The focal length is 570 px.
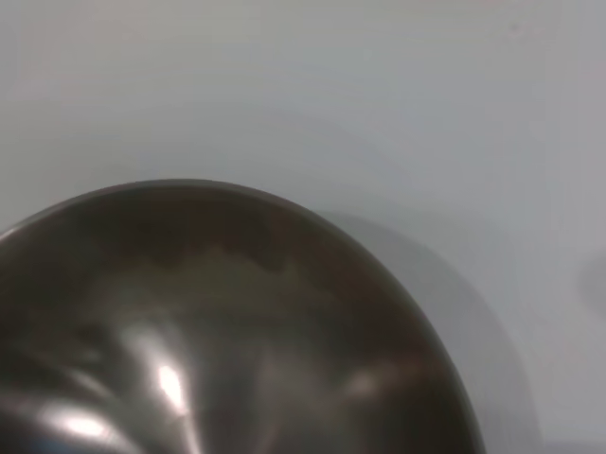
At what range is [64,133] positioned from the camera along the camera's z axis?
0.293 m

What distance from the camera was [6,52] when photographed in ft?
1.034

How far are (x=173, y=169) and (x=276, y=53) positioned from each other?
0.082m

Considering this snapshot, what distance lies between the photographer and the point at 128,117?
29.3cm

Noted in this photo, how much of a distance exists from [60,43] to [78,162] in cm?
7.5

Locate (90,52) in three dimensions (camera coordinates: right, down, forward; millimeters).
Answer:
(-117, -94, 310)

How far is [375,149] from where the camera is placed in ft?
0.906

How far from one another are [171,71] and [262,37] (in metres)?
0.051

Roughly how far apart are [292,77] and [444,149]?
0.087 meters

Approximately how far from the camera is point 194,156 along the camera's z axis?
11.14 inches

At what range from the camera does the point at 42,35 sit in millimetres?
317

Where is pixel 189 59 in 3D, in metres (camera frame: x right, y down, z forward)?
(-0.063, -0.089, 0.304)

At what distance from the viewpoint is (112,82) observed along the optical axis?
0.989ft

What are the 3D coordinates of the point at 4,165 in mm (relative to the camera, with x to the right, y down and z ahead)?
(-153, -32, 290)

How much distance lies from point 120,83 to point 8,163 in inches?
2.69

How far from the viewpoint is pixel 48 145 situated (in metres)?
0.292

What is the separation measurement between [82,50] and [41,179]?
0.076m

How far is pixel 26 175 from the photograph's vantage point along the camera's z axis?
11.33 inches
